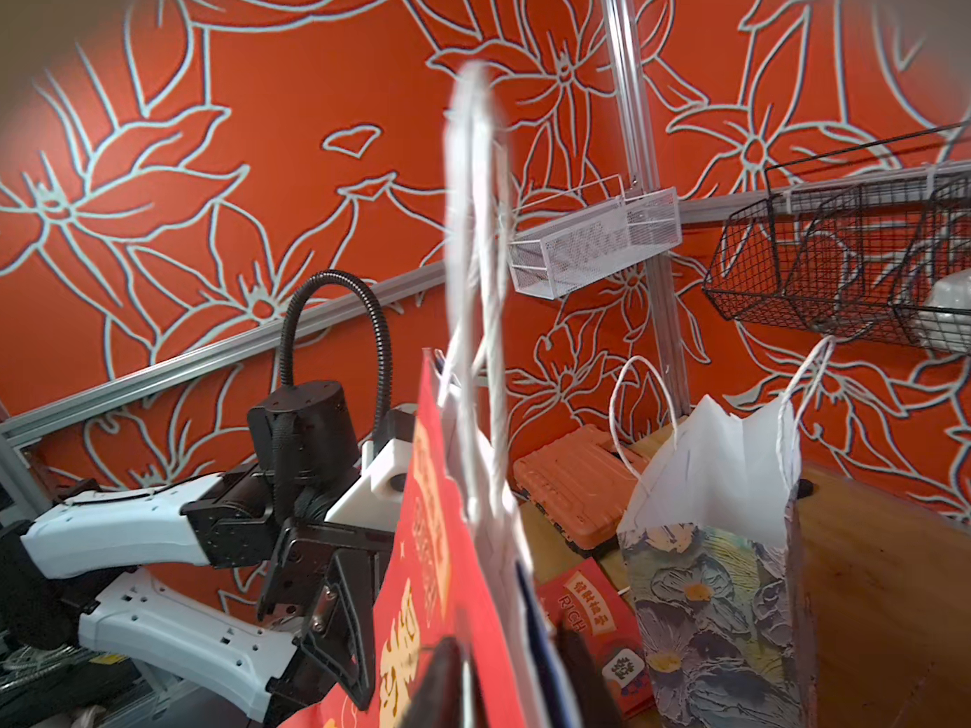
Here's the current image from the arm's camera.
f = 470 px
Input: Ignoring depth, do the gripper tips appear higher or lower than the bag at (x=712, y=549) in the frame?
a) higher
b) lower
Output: b)
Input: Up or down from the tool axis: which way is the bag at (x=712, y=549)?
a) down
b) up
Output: a)
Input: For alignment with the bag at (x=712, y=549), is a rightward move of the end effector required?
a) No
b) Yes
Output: b)
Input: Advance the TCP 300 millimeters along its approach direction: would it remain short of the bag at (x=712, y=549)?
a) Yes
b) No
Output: b)
